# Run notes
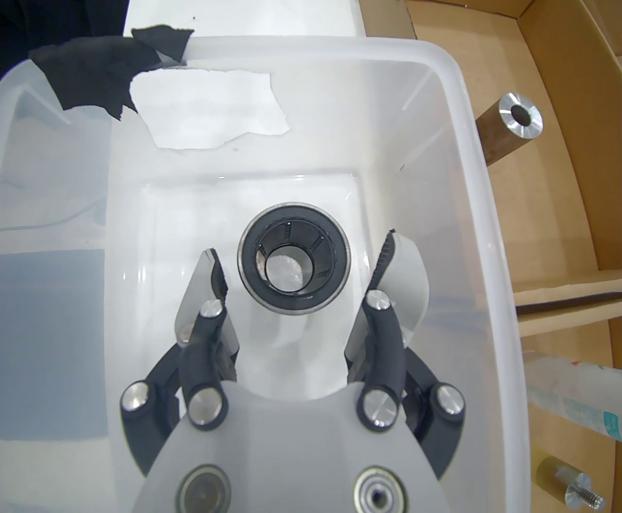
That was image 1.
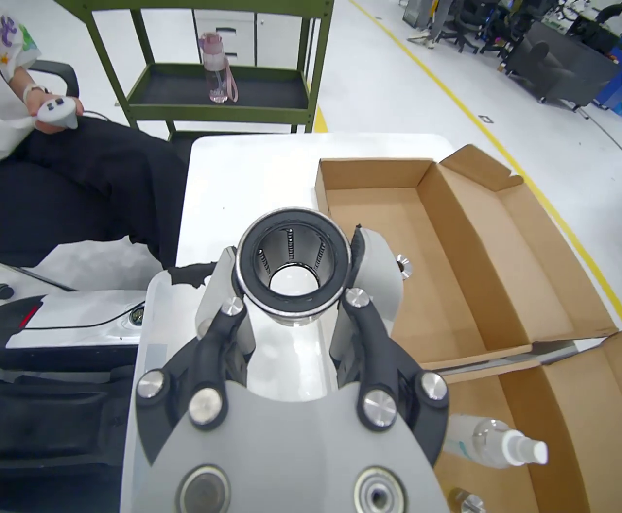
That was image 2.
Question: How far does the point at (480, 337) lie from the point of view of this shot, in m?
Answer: 0.314

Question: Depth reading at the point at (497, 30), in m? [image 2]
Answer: 2.692

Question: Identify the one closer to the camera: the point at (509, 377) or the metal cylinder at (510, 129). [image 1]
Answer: point at (509, 377)

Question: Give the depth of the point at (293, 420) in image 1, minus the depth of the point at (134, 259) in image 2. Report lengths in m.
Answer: -0.898

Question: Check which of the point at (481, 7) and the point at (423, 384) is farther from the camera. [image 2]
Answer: point at (481, 7)

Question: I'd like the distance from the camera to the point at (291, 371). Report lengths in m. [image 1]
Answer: 0.161

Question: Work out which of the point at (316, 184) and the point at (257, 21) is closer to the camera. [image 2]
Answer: point at (316, 184)

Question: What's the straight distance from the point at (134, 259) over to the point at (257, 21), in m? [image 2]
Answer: 1.538

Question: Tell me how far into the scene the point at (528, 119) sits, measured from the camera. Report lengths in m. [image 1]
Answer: 0.151

